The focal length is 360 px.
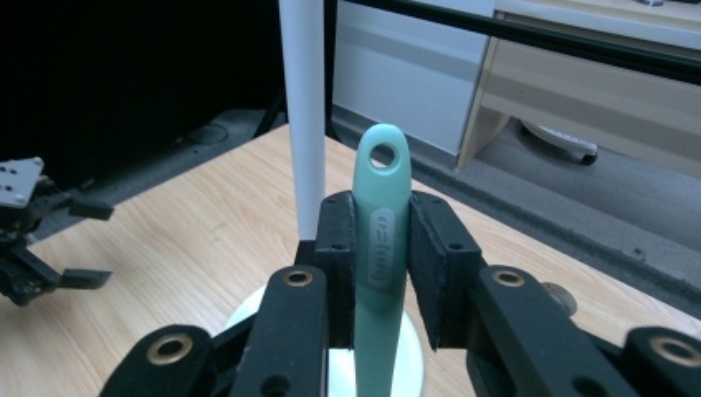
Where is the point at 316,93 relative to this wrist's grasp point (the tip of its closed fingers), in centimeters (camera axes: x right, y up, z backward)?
(-2.5, 5.7, -6.0)

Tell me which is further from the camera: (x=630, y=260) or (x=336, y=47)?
(x=336, y=47)

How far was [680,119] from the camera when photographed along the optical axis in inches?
42.41

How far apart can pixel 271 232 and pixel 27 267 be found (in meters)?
0.26

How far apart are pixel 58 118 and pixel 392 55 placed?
125.9 centimetres

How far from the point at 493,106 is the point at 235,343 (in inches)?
60.64

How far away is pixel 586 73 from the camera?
1172 millimetres

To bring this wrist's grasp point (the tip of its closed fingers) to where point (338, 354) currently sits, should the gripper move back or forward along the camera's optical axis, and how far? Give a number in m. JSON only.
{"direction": "forward", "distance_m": 0.249}

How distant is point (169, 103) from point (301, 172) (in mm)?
1490

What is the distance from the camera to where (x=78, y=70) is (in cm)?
115.6

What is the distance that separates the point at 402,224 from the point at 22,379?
43.5cm

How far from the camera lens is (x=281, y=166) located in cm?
61.9

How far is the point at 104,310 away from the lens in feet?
1.31

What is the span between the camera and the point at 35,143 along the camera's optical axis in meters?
1.16

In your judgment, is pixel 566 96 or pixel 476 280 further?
pixel 566 96

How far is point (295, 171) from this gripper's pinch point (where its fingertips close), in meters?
0.10

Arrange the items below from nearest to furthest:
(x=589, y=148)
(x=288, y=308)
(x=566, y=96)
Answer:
(x=288, y=308), (x=566, y=96), (x=589, y=148)

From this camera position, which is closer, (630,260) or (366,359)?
(366,359)

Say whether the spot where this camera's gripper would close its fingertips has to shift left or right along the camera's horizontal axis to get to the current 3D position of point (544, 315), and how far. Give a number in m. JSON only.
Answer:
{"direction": "right", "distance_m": 0.024}

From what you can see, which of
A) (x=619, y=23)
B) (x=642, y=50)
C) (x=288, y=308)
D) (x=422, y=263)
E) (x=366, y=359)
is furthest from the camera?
(x=619, y=23)

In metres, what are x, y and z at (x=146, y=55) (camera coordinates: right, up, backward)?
(-0.743, 0.521, -1.303)

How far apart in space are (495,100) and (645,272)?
811 millimetres

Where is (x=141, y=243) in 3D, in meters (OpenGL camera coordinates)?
(-0.277, -0.061, -0.476)

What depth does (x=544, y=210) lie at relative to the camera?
146.9 centimetres

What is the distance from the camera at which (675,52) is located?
3.253ft

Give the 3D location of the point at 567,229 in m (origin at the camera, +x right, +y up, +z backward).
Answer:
(0.852, -0.121, -1.397)

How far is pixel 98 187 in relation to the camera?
1446 mm
